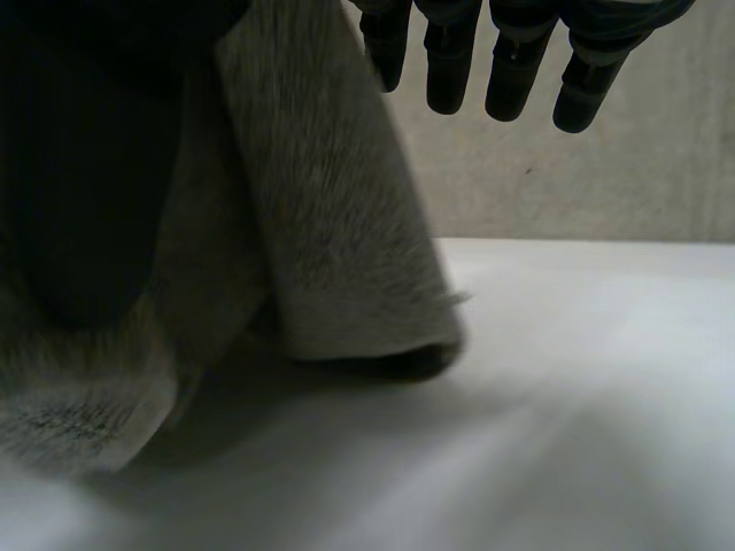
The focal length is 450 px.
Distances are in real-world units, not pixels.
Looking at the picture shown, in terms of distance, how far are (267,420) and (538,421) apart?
13.7cm

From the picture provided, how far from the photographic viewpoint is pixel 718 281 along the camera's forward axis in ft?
1.213

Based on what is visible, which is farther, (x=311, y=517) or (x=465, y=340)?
(x=465, y=340)

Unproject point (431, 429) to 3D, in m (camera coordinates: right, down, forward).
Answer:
(0.032, 0.076, 0.216)

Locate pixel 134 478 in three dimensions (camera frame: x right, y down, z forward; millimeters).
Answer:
(-106, 96, 208)

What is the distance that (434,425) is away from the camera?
0.220 meters

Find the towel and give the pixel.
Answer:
[334,230]

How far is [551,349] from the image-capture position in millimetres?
281

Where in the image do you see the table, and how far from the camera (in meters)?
(597, 380), 0.239 meters

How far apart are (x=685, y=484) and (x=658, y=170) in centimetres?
48.3

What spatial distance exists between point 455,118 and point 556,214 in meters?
0.217

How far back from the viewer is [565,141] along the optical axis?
0.601 metres

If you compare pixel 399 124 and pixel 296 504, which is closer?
pixel 296 504

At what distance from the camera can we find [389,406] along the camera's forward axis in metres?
0.239

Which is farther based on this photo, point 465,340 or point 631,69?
point 631,69

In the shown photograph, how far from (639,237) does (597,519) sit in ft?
1.671

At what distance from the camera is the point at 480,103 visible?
2.201 feet

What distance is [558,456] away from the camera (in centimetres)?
18.6

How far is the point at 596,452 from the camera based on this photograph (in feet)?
0.605
